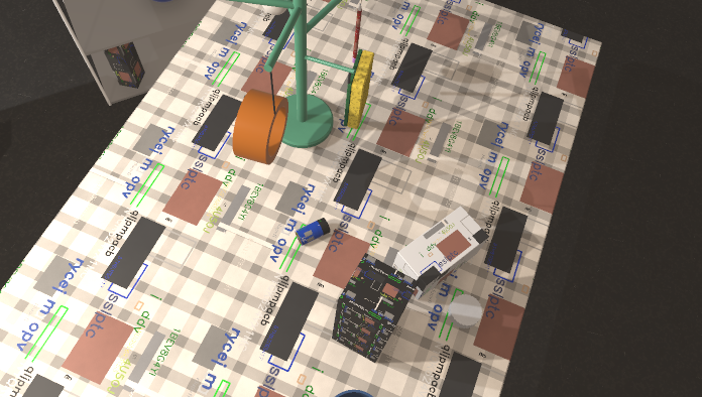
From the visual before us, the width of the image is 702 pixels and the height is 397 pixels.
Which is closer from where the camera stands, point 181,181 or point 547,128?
point 181,181

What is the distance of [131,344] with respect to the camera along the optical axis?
819mm

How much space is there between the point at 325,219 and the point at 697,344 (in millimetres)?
1355

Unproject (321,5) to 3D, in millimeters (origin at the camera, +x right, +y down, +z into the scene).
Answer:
(-58, -380, 1128)

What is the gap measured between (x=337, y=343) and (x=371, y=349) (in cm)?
8.4

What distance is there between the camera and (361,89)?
83.1cm

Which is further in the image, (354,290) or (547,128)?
(547,128)

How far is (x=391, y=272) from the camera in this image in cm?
67.8

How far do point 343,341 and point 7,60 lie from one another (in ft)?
5.69

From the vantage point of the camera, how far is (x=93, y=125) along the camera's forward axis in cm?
184.7

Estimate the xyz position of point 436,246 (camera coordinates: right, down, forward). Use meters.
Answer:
(0.125, 0.070, 0.837)

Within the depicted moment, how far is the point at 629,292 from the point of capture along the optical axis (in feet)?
5.62

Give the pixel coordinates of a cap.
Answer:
(465, 311)

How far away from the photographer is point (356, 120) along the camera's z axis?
2.960 ft

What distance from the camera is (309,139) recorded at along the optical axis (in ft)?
3.19

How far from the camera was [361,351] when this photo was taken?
31.85 inches

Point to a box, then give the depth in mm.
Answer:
(441, 250), 834 mm

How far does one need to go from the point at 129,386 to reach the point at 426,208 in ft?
1.70
